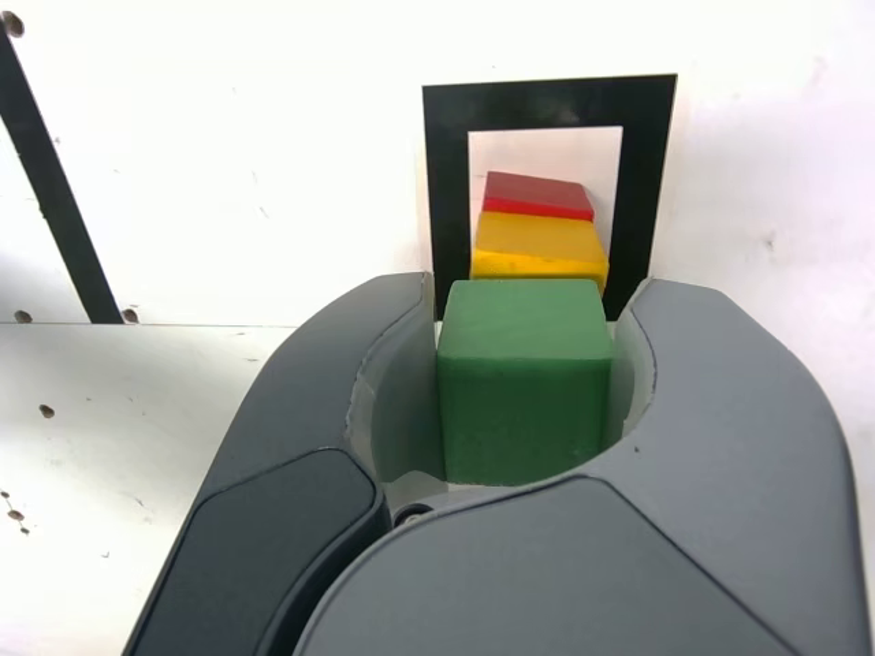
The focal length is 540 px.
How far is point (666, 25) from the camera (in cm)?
19.3
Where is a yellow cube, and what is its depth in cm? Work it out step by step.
Location: (514, 245)
Edge pixels: (475, 243), (605, 257)
Size in pixels = √((605 − 475)² + (257 − 243)²) = 131 px
Physical size ≈ 4.0 cm
Distance from the camera = focal length × physical size ÷ size in pixels = 540 × 4.0 ÷ 131 = 16.5 cm
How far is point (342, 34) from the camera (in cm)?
20.6
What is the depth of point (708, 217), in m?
0.224
